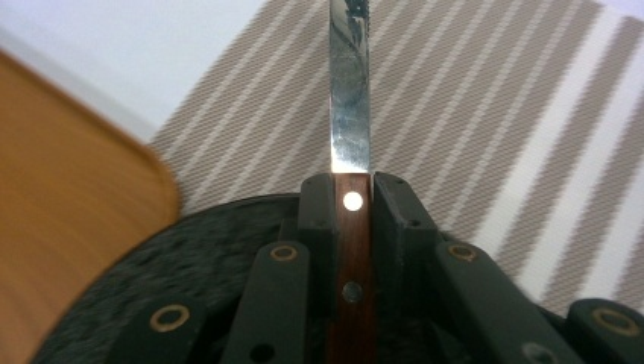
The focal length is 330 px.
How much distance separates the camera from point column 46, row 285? 5.6 in
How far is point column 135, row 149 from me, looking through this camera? 6.0 in
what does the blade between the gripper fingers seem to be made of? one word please metal
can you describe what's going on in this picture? a black gripper is holding a knife by its brown handle, with the blade pointing away from the camera. below it there's a dark round plate-like thing with a rough texture, next to a striped mat. an orangey-brown tray-like object sits at the left on a white surface.
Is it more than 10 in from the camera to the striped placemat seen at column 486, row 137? no
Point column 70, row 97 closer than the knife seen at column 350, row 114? no
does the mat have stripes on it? yes, the mat has light and brownish-grey stripes.
